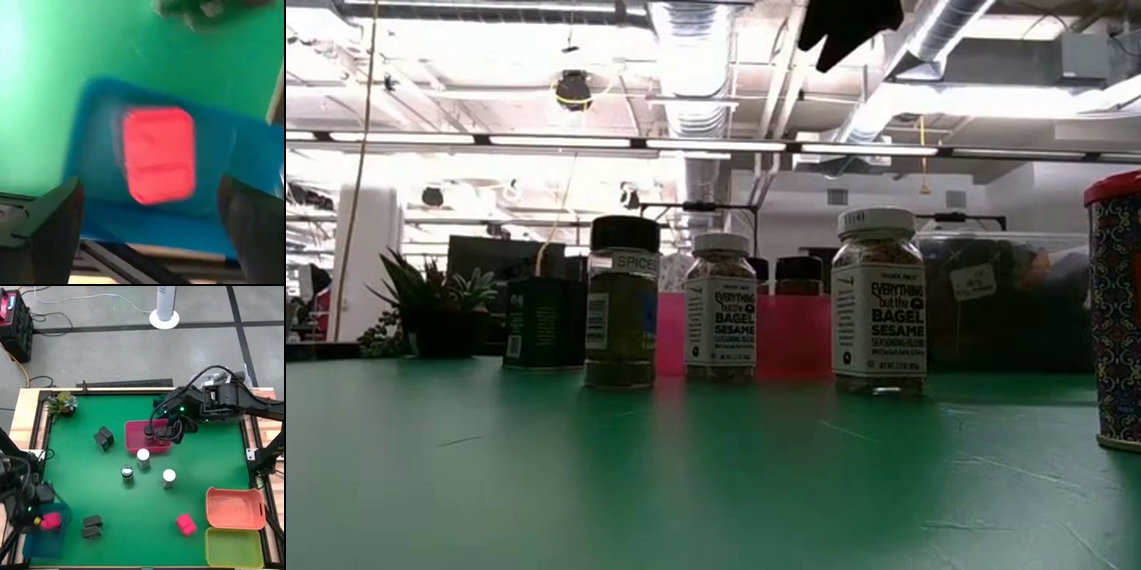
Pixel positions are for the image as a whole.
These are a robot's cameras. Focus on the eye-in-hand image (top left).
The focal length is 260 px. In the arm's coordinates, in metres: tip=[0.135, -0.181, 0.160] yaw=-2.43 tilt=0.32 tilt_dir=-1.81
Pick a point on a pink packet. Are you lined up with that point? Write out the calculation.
Pink packet: at (159, 154)
Where the gripper would land: (96, 139)
Error right in the image ≈ 0.031 m
Error up in the image ≈ 0.001 m
Image right, in the arm's axes = (cos(yaw), sin(yaw)) = (cos(-2.43), sin(-2.43)) = (-0.757, -0.653)
Image up, in the arm's axes = (-sin(yaw), cos(yaw)) = (0.653, -0.757)
Move = error right × image right + error up × image up = 0.031 × (-0.757, -0.653) + 0.001 × (0.653, -0.757) = (-0.023, -0.021) m
New position = tip + move = (0.135, -0.181) + (-0.023, -0.021) = (0.112, -0.202) m
Length of the move = √((-0.023)² + (-0.021)²) = 0.031 m
Lined up (within 0.02 m)? 0.031 ≥ 0.02, so no
